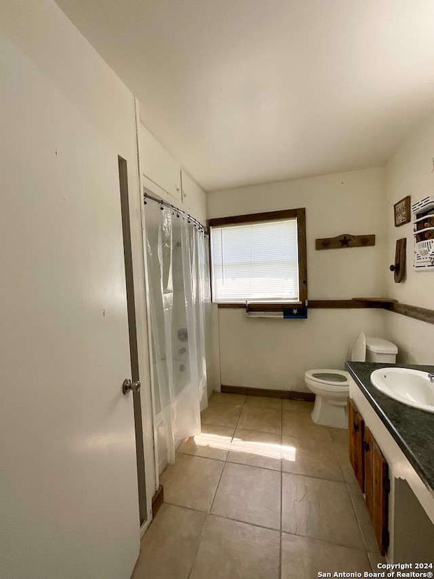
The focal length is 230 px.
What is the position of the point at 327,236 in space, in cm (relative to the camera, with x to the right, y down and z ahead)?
(117, -56, 237)

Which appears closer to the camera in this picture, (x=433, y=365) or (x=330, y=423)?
(x=433, y=365)

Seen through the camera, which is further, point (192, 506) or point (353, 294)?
point (353, 294)

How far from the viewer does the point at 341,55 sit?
1.07 metres

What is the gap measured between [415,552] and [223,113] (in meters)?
2.38

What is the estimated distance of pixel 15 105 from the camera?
21.7 inches

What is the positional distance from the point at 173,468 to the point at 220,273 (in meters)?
1.88

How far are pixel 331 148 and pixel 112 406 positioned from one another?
2.36 m

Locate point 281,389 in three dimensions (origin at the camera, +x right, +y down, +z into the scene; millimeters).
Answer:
(732, 1138, 2574)

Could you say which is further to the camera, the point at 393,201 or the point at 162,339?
the point at 393,201

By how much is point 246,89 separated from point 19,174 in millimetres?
1258

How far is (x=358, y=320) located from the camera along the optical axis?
91.5 inches

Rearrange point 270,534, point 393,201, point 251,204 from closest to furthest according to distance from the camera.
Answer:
point 270,534 → point 393,201 → point 251,204

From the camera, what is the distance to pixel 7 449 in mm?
503

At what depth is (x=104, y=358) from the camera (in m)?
0.87

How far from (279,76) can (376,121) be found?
0.88 m

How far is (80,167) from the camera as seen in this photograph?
30.3 inches

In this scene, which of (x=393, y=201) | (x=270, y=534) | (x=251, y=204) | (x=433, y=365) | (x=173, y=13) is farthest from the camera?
(x=251, y=204)

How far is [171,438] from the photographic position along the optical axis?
163 centimetres

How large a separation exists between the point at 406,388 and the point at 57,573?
1629 millimetres

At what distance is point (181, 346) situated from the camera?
6.09 ft

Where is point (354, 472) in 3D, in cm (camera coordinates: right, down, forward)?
(86, 115, 142)

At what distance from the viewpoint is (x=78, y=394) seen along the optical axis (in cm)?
73
